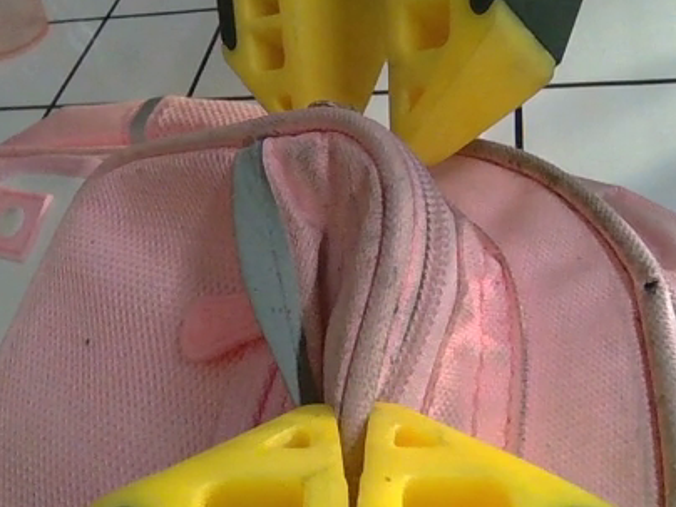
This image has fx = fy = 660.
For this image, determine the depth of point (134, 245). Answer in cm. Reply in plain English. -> Point (134, 245) appears at a camera distance of 16.7 centimetres.
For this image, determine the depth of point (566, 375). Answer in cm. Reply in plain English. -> Point (566, 375) appears at a camera distance of 11.0 centimetres.
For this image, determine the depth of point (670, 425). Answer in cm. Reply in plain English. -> Point (670, 425) appears at a camera distance of 10.1 centimetres.
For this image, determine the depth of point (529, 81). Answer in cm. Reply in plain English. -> Point (529, 81) appears at a camera distance of 14.0 centimetres.
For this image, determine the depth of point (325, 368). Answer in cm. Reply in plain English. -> Point (325, 368) appears at a camera distance of 9.6 centimetres.
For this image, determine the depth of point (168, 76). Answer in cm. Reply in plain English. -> Point (168, 76) appears at a camera distance of 42.9 centimetres.
